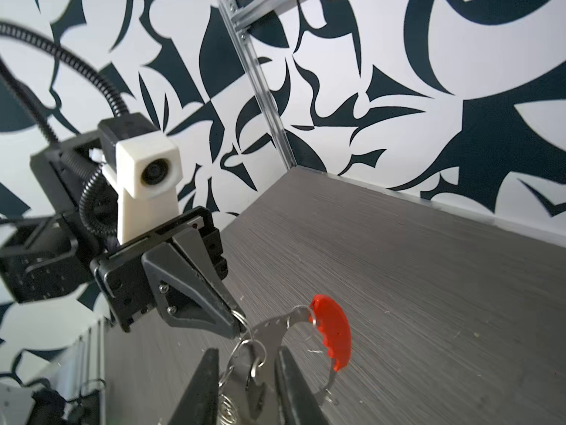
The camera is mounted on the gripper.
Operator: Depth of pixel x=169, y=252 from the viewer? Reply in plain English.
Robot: 16.7 centimetres.
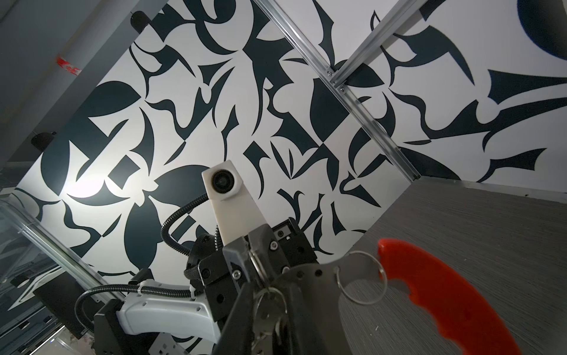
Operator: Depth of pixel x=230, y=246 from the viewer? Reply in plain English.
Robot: 16.1 centimetres.
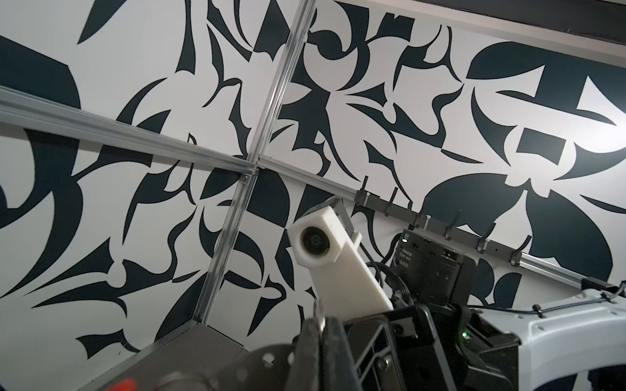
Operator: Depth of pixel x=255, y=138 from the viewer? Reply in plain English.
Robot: 78.6 centimetres.
